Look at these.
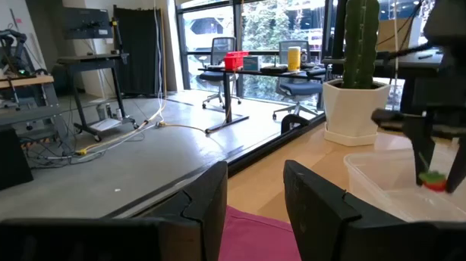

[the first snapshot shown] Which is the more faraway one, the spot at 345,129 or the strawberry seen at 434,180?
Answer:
The spot at 345,129.
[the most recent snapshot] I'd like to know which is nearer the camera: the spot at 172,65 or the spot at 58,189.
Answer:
The spot at 58,189.
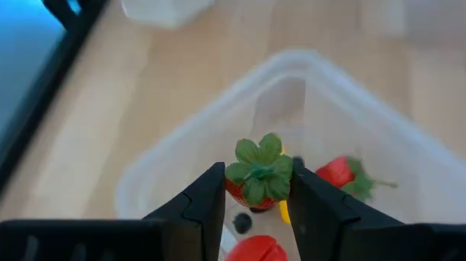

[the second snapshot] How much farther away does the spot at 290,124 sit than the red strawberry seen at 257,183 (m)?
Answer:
Approx. 0.12 metres.
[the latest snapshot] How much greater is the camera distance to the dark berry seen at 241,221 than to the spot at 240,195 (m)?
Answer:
Approx. 0.09 metres.
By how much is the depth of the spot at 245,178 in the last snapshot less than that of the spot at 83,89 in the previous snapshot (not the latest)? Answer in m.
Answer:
4.01 metres.
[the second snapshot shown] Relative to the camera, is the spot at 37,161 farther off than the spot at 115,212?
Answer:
Yes.
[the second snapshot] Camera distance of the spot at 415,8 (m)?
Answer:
Approx. 0.24 metres.
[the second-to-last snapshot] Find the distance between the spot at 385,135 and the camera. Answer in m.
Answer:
Approx. 0.61 metres.
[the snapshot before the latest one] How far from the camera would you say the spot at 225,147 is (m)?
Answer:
Approx. 2.44 metres.
